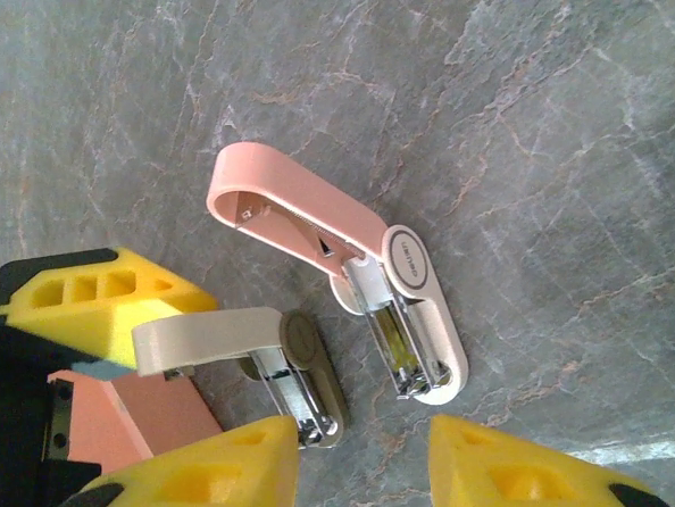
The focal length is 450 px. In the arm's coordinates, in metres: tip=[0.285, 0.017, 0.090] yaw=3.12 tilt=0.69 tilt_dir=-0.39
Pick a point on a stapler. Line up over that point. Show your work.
Stapler: at (316, 218)
Spot straight below the gripper: (499, 332)
Offset right in the image ≈ -0.036 m
Offset up in the image ≈ 0.041 m
Image right, in the arm's axes = (cos(yaw), sin(yaw)) = (cos(3.12), sin(3.12)) = (-1.000, 0.022)
Image up, in the arm's axes = (-sin(yaw), cos(yaw)) = (-0.022, -1.000)
Move = offset right × image right + offset up × image up = -0.036 × (-1.000, 0.022) + 0.041 × (-0.022, -1.000) = (0.035, -0.042) m
Goal = tip + move = (0.285, 0.017) + (0.035, -0.042) = (0.320, -0.025) m
Length of the move = √(0.035² + (-0.042)²) = 0.055 m
Lined up before the move (within 0.02 m)? 0.055 ≥ 0.02, so no
